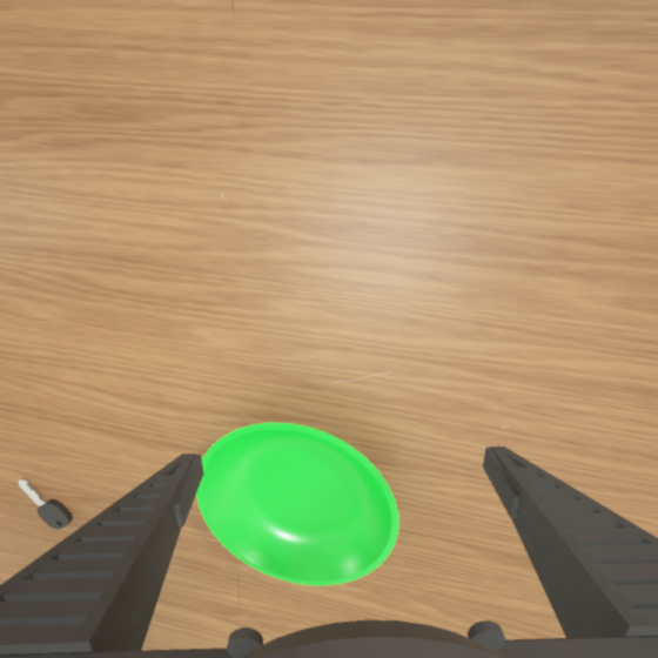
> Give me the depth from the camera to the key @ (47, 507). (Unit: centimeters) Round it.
Its depth is about 23 centimetres.
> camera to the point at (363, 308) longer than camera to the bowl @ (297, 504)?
No.
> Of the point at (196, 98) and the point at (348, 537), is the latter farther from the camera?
Yes.
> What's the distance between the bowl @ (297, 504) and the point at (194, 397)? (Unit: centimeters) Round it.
I'd say 7 centimetres.
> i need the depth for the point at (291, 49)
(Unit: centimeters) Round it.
About 13 centimetres.
